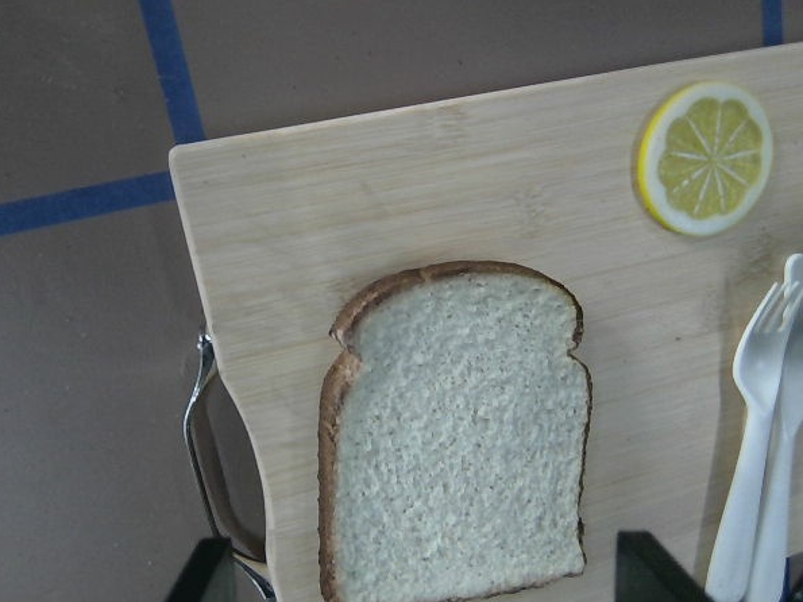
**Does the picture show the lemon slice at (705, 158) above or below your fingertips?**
In the picture, the lemon slice at (705, 158) is above the fingertips.

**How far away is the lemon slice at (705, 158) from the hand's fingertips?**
That's about 18.6 cm.

